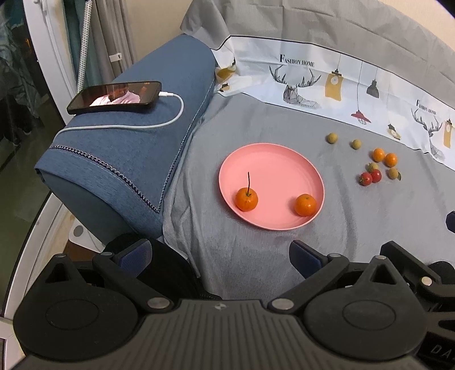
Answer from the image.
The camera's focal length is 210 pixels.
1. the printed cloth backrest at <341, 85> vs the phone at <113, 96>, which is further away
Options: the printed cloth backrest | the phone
the printed cloth backrest
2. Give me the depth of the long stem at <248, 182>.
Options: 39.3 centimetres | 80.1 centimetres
39.3 centimetres
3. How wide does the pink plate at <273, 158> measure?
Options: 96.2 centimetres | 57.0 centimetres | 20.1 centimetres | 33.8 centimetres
20.1 centimetres
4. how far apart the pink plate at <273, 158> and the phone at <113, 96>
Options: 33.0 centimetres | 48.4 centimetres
33.0 centimetres
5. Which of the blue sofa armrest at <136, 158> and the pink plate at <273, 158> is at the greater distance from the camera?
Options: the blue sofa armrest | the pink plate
the pink plate
